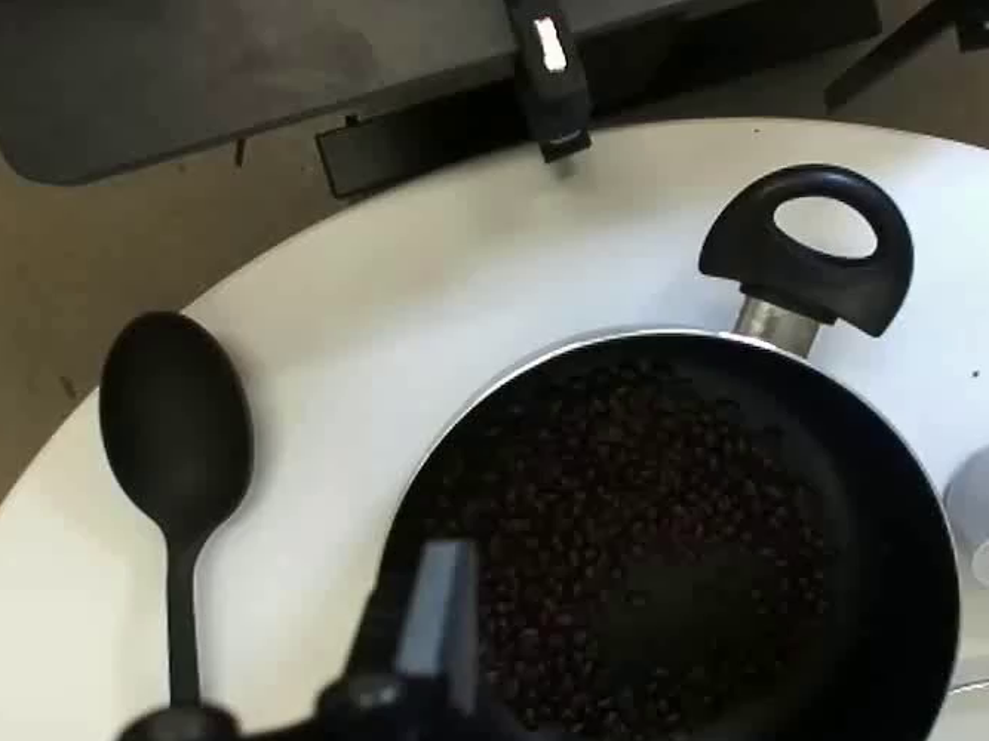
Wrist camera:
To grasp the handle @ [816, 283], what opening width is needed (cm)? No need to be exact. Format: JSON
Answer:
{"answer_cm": 8}
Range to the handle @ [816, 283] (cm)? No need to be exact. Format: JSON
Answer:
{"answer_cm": 44}
